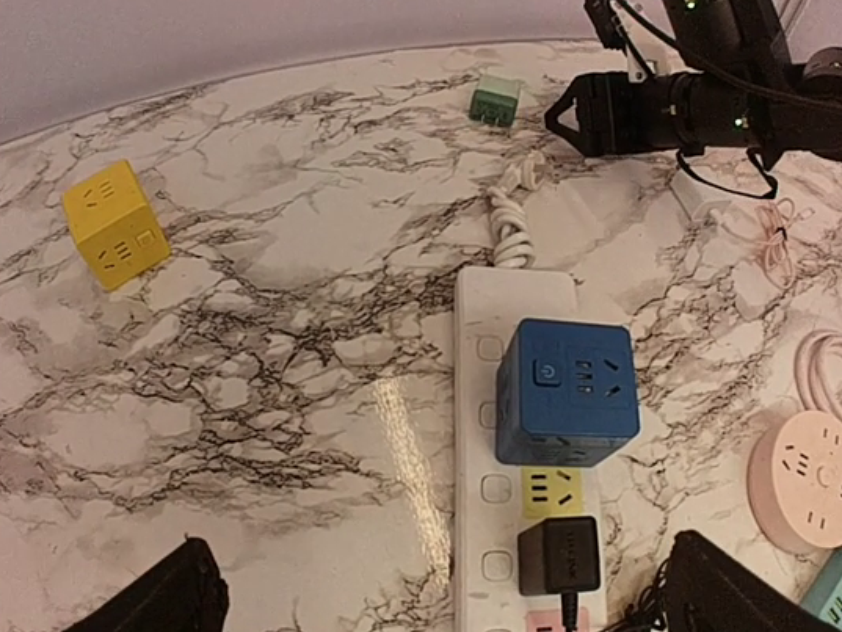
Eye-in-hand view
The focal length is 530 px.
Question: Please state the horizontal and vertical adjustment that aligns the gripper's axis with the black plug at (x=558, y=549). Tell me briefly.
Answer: Shift 2.0 in to the right and 3.9 in down.

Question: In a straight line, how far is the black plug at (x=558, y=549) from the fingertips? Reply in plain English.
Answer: Distance from the fingertips to the black plug at (x=558, y=549): 5.5 in.

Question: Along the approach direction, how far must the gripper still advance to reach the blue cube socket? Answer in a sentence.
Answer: In the gripper's forward direction, the gap from the tips to the blue cube socket measures 5.0 in.

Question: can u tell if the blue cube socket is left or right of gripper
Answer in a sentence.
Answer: In the photo, the blue cube socket is found to the right of the gripper.

